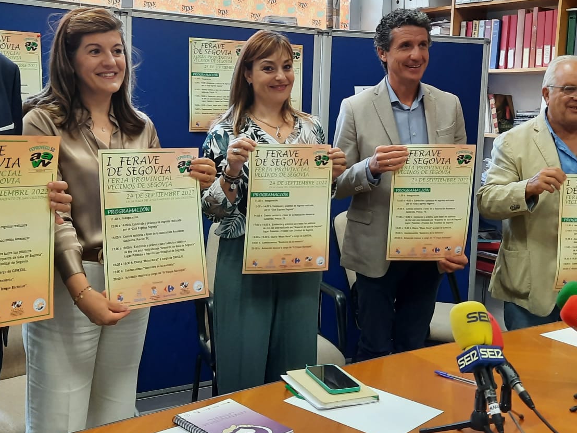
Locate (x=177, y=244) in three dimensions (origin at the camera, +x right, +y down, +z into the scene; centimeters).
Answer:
(-28, 7, 172)

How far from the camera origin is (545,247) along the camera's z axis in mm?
2269

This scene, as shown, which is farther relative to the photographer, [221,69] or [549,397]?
[221,69]

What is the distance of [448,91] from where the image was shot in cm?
352

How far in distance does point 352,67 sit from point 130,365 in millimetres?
2053

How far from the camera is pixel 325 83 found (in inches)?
129

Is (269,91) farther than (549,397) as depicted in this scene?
Yes

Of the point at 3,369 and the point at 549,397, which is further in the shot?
the point at 3,369

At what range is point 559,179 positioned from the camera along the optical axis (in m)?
2.09

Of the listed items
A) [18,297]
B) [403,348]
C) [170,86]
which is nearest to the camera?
[18,297]

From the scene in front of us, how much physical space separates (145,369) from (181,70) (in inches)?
54.8

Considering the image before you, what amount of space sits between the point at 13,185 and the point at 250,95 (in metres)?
0.85

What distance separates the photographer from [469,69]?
11.8ft

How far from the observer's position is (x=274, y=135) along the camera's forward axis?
2.06 meters

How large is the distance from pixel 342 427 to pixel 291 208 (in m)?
0.76

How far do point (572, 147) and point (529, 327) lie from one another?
2.36 ft

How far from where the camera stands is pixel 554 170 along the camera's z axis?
2079 mm

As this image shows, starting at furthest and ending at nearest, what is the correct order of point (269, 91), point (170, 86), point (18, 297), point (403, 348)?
point (170, 86)
point (403, 348)
point (269, 91)
point (18, 297)

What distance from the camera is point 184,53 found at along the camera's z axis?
9.82 ft

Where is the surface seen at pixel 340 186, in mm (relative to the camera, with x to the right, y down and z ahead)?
(177, -102, 2272)

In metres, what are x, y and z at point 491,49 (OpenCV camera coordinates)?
(1.46, -1.20, 4.75)

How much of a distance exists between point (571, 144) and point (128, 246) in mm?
1641

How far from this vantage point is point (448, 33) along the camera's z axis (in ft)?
16.4
